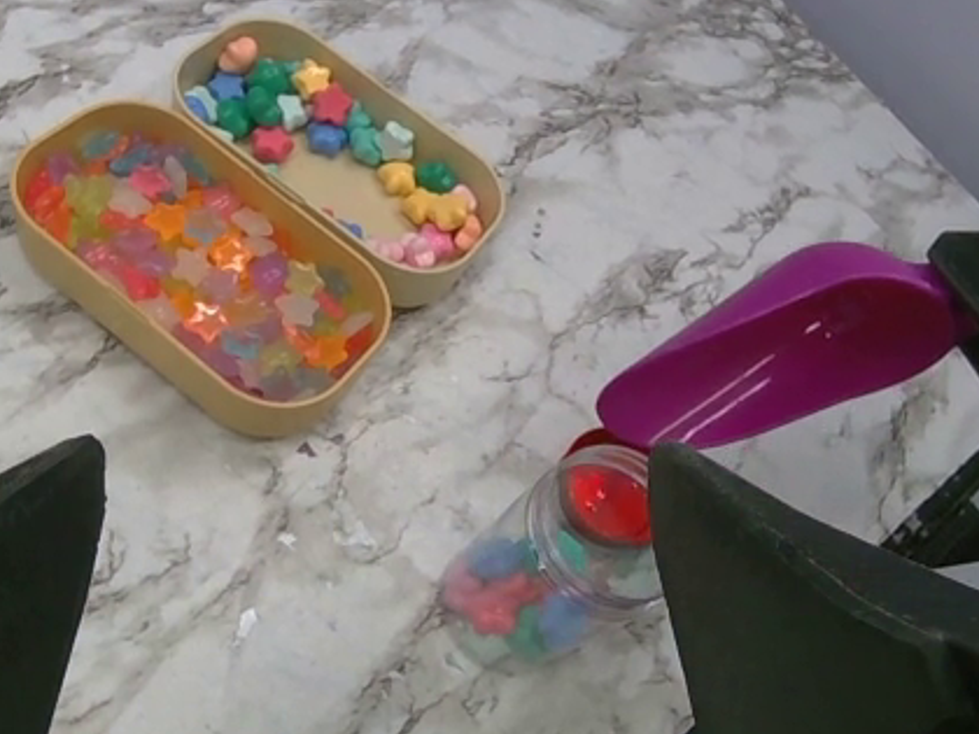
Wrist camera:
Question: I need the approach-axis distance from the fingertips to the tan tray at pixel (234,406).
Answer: 162 mm.

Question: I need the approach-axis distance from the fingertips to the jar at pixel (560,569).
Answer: 68 mm.

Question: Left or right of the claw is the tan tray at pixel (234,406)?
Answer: Left.

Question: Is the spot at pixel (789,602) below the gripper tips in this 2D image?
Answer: Yes.

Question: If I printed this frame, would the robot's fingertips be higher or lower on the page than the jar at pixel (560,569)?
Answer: Higher.

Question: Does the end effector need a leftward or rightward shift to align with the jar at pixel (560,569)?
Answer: Right.

